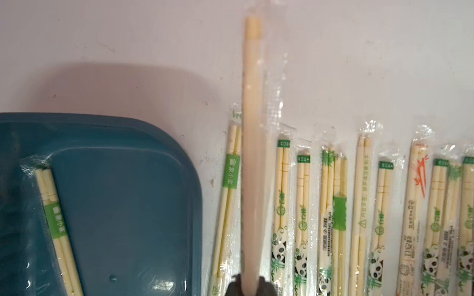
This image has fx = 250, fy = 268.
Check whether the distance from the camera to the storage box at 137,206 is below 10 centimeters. nope
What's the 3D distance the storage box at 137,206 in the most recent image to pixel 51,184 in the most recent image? 7.1 centimeters
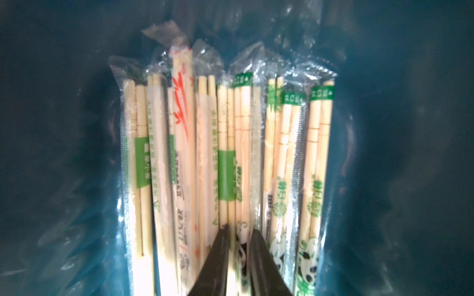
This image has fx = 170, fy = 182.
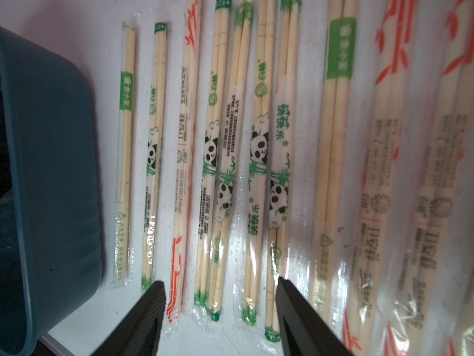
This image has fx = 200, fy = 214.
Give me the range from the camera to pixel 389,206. 10.8 centimeters
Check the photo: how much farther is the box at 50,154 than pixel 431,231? 3.3 centimeters
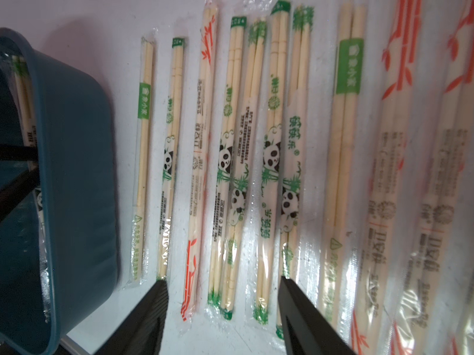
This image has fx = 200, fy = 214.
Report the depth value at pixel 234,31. 13.7 centimeters
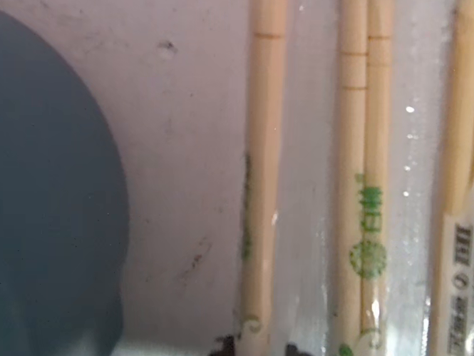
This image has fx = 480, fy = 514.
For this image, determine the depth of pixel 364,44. 8.9 centimeters
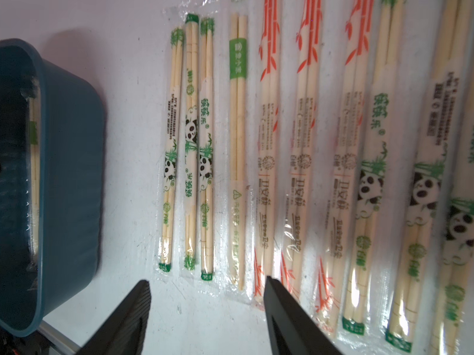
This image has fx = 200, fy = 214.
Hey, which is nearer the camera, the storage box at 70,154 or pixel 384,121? pixel 384,121
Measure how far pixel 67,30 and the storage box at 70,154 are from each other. 16.3 centimeters
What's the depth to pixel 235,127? 15.7 centimeters
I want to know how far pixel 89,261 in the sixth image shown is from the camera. 18.8 centimeters
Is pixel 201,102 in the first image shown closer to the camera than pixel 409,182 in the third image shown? nope
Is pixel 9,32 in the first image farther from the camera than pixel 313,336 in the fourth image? yep
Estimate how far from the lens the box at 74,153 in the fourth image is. 14.8 centimeters
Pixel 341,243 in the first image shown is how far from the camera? 21.0 centimeters
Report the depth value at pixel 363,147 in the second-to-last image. 9.5 centimeters
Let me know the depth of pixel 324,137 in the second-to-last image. 9.6 centimeters
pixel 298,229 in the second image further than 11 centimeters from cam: nope
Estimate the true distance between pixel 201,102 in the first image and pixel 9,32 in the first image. 16.6 centimeters
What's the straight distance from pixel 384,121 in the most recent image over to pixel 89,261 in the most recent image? 27.0 centimeters
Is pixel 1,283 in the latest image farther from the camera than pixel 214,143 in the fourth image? yep
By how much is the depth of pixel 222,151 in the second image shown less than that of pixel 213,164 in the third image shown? 5.4 centimeters
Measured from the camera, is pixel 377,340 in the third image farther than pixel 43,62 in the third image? nope
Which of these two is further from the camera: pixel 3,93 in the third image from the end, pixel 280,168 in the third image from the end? pixel 3,93 in the third image from the end
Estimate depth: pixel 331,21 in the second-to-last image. 9.0 centimeters
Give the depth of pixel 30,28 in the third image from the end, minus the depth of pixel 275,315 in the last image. 14.1 centimeters
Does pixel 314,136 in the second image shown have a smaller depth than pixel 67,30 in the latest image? yep
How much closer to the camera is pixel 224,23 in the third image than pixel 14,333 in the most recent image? 2.7 centimeters
